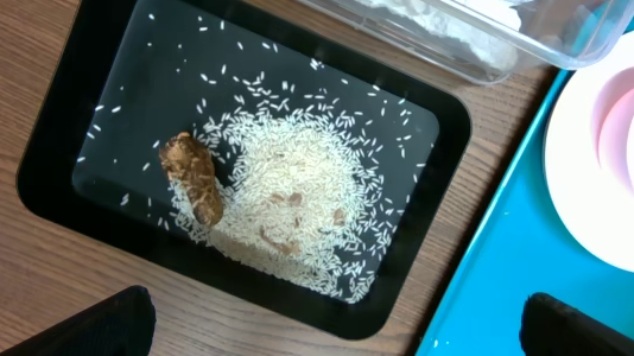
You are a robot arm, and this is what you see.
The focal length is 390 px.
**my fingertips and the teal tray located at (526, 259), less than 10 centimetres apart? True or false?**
False

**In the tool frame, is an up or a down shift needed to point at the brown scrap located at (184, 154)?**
Move the gripper down.

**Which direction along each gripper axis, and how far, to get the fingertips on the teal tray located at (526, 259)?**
You'd move 15.1 centimetres right, 12.7 centimetres down and 17.6 centimetres forward.

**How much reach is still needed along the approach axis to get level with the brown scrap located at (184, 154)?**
That'd be 17.6 centimetres.

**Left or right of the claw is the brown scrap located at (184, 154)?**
Left, judging by the image.

